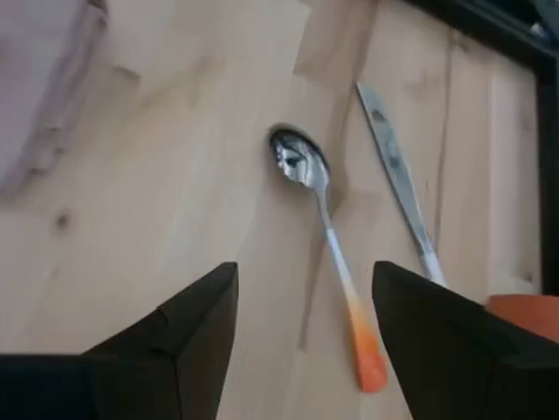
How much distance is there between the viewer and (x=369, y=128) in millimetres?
273

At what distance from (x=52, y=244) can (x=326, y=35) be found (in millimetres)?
233

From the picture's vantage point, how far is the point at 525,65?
363mm

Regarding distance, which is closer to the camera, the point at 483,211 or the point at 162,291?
the point at 162,291

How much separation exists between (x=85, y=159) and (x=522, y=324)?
0.848 ft

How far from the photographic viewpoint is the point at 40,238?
7.03 inches

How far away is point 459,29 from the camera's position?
0.343 metres

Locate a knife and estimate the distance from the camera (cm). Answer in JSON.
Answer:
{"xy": [400, 181], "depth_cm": 26.6}

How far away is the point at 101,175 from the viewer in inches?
7.77

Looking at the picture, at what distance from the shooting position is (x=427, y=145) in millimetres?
288

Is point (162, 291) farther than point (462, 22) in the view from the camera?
No

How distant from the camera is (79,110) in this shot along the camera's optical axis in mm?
203

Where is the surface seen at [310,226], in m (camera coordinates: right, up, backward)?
(0.019, -0.010, -0.233)

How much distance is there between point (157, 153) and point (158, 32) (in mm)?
84

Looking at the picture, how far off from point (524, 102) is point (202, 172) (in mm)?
307

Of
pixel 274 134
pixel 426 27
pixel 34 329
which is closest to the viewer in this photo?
pixel 34 329

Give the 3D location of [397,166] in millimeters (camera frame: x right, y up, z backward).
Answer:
(83, 31, -269)

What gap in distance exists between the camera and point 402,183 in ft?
0.871

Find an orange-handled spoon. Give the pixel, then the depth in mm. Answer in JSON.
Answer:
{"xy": [341, 266], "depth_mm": 227}
